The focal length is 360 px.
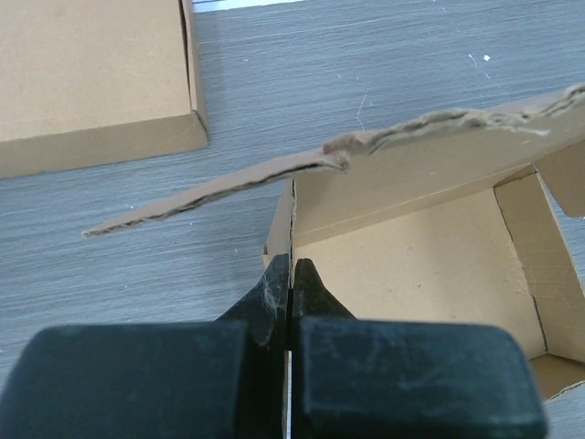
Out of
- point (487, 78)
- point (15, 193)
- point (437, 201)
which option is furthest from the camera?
point (487, 78)

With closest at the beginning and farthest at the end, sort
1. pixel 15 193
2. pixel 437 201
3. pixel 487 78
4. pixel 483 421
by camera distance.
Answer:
pixel 483 421 < pixel 437 201 < pixel 15 193 < pixel 487 78

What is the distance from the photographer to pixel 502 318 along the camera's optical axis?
0.35 meters

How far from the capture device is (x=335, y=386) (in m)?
0.03

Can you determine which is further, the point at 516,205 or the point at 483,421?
the point at 516,205

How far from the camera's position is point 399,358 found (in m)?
0.03

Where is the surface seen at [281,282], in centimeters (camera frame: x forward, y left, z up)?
(11.2, 0.3, -1.9)

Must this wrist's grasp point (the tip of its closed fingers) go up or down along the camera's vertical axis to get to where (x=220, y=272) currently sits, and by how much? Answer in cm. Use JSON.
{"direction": "down", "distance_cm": 3.5}

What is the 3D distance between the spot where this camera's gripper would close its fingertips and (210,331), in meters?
0.12

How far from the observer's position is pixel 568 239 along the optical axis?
383mm

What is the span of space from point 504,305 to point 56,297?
17.79 inches

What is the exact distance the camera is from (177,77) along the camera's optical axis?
341mm

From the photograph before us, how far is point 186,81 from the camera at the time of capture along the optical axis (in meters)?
0.34

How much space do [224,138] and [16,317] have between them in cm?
27.8

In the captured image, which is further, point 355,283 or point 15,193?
point 15,193

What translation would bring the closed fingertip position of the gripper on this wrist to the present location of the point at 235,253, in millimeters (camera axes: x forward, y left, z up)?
(223, 58, -17)

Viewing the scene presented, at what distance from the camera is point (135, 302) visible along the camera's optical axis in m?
0.36

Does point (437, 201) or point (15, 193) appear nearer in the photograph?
point (437, 201)

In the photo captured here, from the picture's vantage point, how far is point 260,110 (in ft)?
1.32

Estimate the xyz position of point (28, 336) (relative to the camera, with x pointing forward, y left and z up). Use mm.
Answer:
(352, 263, -114)

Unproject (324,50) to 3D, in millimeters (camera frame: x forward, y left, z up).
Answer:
(418, -36, 200)

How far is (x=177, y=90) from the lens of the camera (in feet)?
1.11

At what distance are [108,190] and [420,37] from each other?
40.0 centimetres

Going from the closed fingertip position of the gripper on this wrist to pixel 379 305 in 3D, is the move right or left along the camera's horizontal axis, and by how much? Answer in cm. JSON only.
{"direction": "right", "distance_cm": 8.7}

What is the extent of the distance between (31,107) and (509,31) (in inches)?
20.93

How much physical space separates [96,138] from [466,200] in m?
0.38

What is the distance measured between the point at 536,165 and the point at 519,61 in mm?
209
